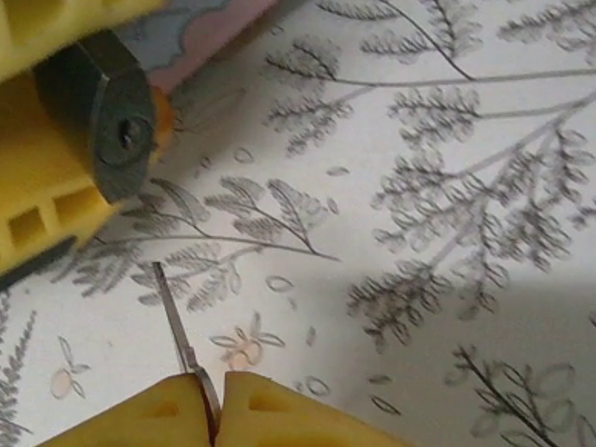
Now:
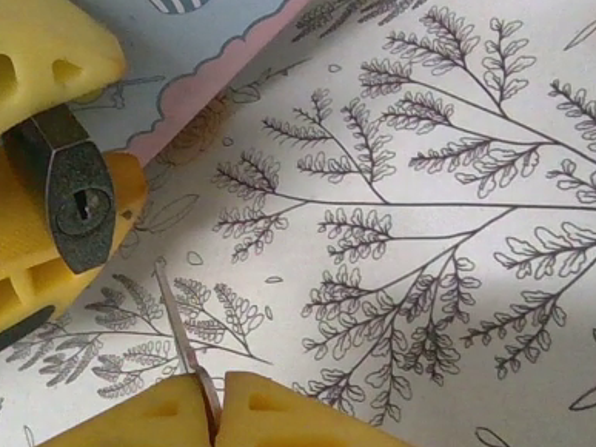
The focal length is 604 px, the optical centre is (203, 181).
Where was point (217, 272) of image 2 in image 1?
[271, 167]
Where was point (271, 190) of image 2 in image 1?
[331, 77]
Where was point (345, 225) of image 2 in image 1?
[422, 107]
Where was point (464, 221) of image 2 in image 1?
[570, 91]
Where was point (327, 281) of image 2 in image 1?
[401, 168]
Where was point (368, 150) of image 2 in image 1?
[447, 24]
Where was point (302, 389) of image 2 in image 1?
[375, 285]
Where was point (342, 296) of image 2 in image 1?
[421, 183]
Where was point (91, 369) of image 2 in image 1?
[130, 277]
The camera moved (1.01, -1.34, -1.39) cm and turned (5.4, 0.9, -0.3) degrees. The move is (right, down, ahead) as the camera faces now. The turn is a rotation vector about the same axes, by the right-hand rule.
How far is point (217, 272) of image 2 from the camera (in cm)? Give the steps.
In image 1: (271, 167)
Lens distortion: small
Corrected for the turn = (271, 167) rotated by (-5.4, -0.9, 0.3) degrees = (261, 224)
Disparity in y = 224 - 272 = -48 px
Pixels from centre = 224 - 181 = 43 px
Depth = (focal length * move down - pixels from centre * move ahead) / disparity = (604 * (-1.34) - 43 * (-1.39)) / (-48) = (-809.36 - (-59.77)) / (-48) = -749.59 / (-48) = 15.6 cm
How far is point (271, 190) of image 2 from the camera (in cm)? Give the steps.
In image 1: (331, 77)
Lens distortion: small
Corrected for the turn = (331, 77) rotated by (-5.4, -0.9, 0.3) degrees = (320, 136)
Disparity in y = 136 - 190 = -54 px
Pixels from centre = 136 - 181 = -45 px
Depth = (focal length * move down - pixels from centre * move ahead) / disparity = (604 * (-1.34) - (-45) * (-1.39)) / (-54) = (-809.36 - 62.55) / (-54) = -871.91 / (-54) = 16.1 cm
